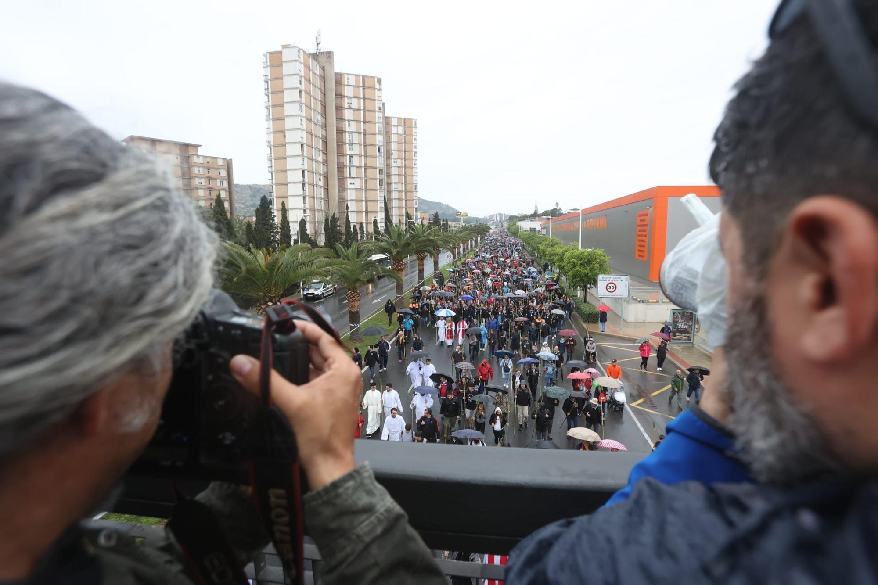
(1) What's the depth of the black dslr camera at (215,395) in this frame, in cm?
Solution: 49.2 cm.
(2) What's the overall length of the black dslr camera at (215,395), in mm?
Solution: Roughly 150 mm.
